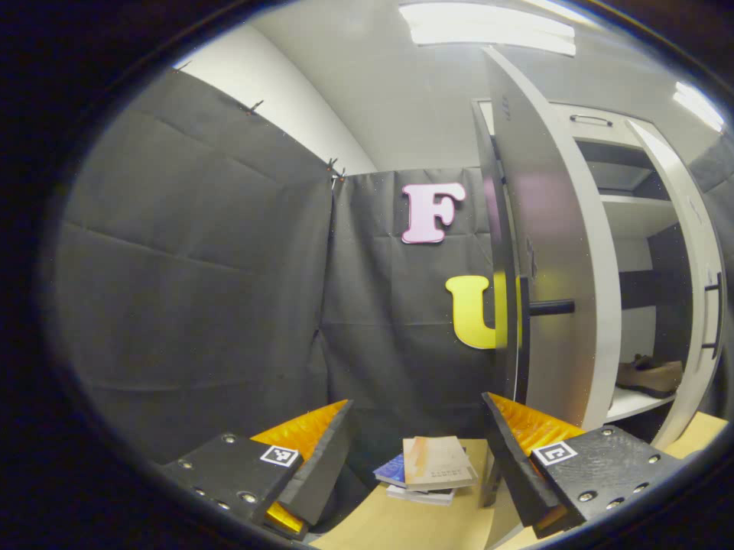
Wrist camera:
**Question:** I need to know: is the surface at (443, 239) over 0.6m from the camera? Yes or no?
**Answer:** yes

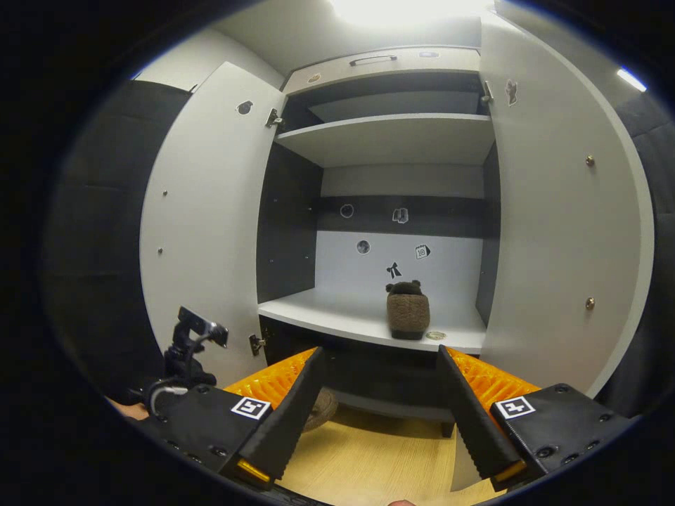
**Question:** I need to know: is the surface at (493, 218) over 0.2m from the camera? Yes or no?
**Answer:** yes

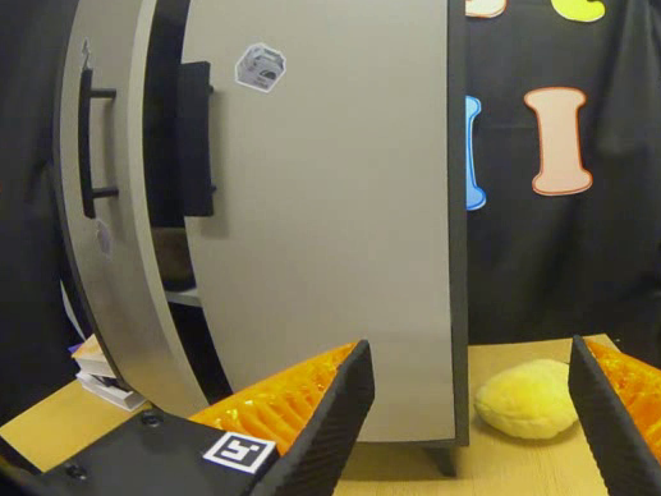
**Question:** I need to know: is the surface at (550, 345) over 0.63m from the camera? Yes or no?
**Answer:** yes

